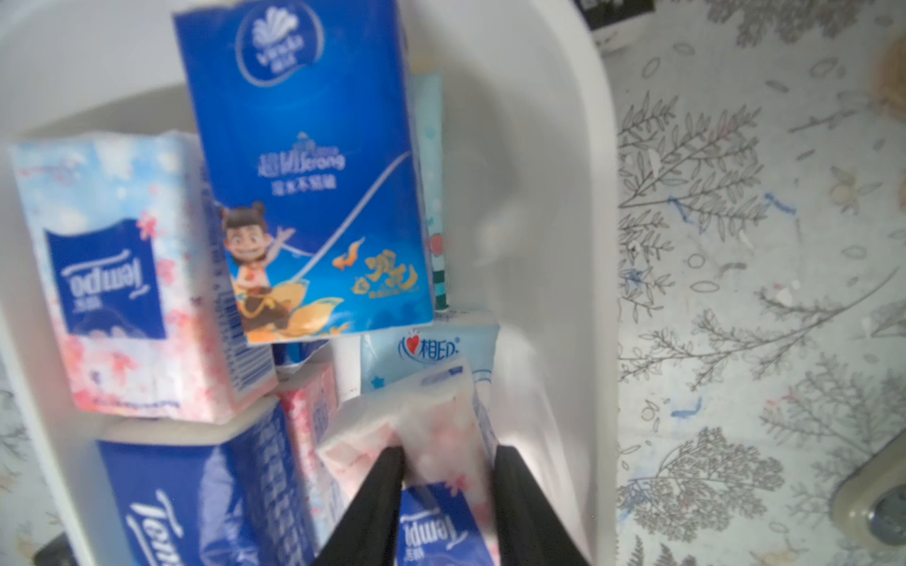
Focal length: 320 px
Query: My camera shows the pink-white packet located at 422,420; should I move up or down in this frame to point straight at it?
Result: Up, as the camera sees it.
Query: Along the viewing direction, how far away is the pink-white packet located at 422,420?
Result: 0.086 metres from the camera.
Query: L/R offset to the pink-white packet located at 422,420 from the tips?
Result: That's 0.008 metres left.
